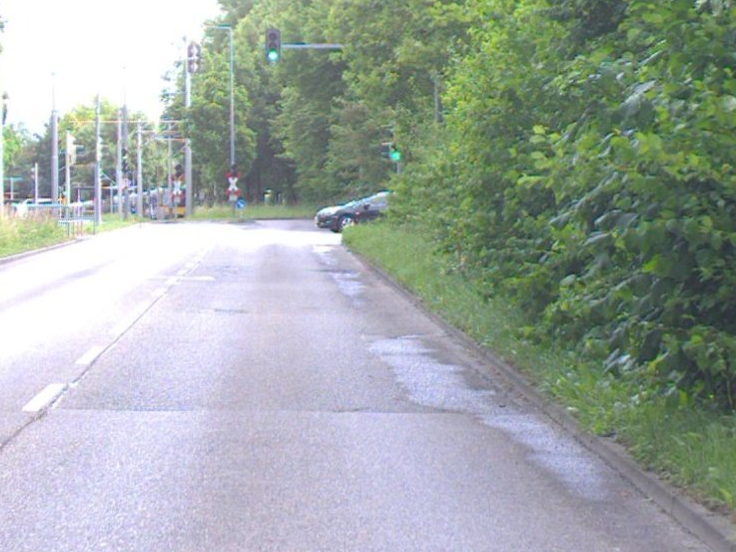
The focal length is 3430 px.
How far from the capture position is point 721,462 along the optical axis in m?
16.4

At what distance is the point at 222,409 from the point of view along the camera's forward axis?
2345 centimetres

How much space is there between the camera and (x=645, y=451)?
732 inches

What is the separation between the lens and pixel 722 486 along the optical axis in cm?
1608

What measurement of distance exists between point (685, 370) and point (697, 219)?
7.58ft

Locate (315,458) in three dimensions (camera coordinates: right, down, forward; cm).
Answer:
(-30, 103, 1945)

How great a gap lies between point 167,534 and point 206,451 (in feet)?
15.0

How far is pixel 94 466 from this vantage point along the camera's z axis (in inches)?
738

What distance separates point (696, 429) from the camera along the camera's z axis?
58.5 ft

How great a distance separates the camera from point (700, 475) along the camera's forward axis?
16.9 m

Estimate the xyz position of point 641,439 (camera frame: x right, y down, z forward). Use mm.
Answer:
(1552, 919, 19527)

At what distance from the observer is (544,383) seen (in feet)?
86.7

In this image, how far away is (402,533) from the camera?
50.0 ft

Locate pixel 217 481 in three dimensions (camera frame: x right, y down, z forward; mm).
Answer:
(-782, 1061, 17897)
